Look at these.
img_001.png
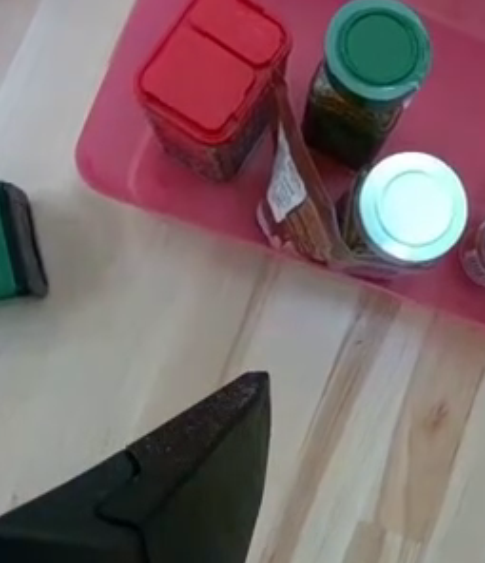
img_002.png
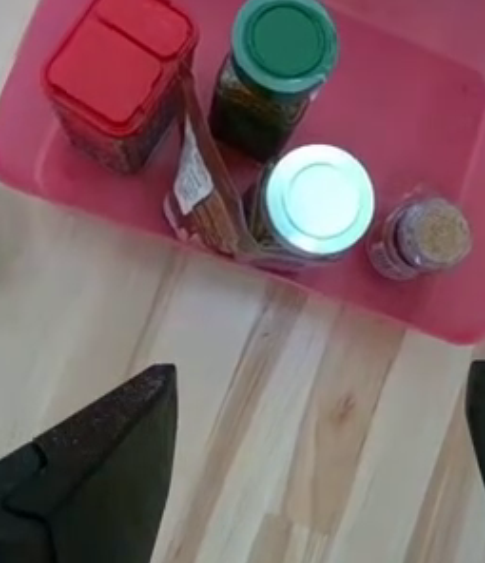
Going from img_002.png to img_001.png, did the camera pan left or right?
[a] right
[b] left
[b] left

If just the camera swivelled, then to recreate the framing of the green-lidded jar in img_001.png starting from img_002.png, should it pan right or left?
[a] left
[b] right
[a] left

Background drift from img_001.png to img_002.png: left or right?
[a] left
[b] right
[a] left

